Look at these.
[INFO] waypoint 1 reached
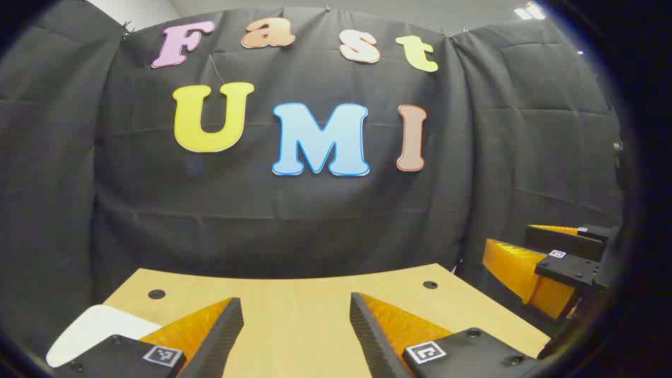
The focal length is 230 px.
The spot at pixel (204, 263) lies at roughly 565 millimetres from the camera.
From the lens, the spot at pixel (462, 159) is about 762 millimetres away.
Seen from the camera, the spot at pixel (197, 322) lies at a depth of 86 millimetres.
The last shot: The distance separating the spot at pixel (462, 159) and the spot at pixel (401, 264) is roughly 486 millimetres.
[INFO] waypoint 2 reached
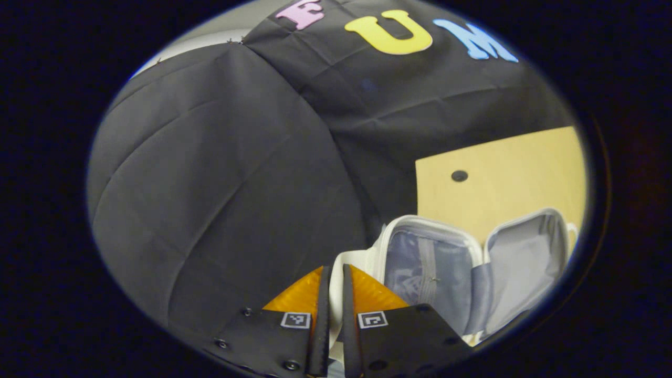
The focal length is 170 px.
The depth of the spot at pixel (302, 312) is 75 millimetres.
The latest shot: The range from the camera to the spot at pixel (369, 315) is 68 millimetres.
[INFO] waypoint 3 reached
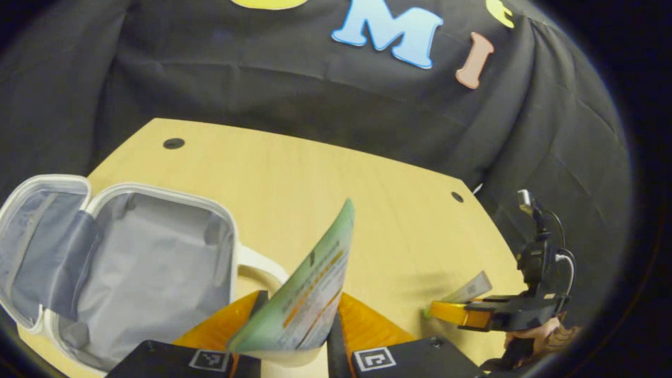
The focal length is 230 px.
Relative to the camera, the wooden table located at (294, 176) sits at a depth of 556 millimetres.
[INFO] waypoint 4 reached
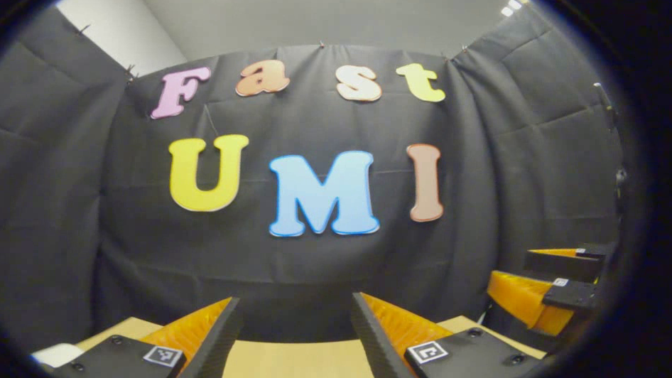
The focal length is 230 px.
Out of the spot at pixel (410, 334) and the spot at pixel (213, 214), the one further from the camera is the spot at pixel (213, 214).
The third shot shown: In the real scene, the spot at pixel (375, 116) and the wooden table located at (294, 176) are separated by 377 millimetres, point to point.
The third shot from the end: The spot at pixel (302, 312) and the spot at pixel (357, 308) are 34 millimetres apart.
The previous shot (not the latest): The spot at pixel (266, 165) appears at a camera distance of 561 millimetres.
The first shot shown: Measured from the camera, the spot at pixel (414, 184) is 723 millimetres away.
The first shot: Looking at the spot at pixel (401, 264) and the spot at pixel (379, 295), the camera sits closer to the spot at pixel (379, 295).
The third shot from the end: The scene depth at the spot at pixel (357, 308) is 79 millimetres.
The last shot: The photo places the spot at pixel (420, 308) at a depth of 406 millimetres.
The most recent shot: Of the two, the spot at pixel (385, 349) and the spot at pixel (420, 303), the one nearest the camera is the spot at pixel (385, 349).
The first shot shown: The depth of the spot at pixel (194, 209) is 557 millimetres.
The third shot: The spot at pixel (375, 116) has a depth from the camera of 721 millimetres.
